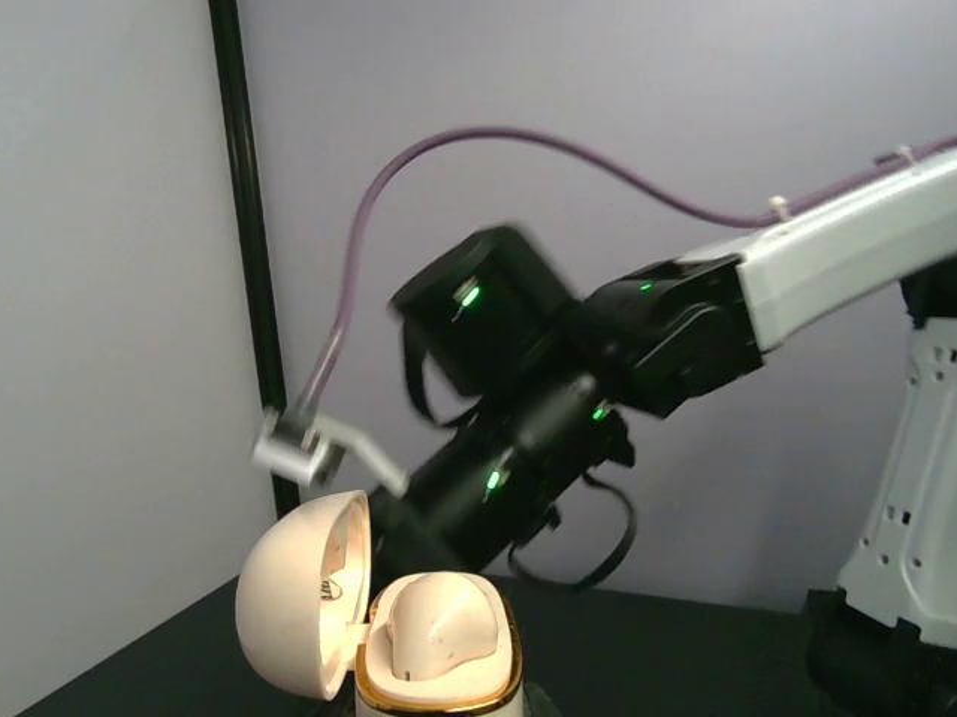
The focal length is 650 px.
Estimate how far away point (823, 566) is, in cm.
70.1
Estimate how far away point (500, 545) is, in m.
0.288
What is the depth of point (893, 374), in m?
0.645
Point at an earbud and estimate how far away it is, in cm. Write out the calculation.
Location: (444, 626)
Opposite edges: (391, 639), (490, 606)
Apparent size = sqrt((490 - 391)^2 + (639 - 606)^2) = 104 px
Real size ≈ 1.3 cm
Depth = focal length * real size / apparent size = 650 * 1.3 / 104 = 8.1 cm
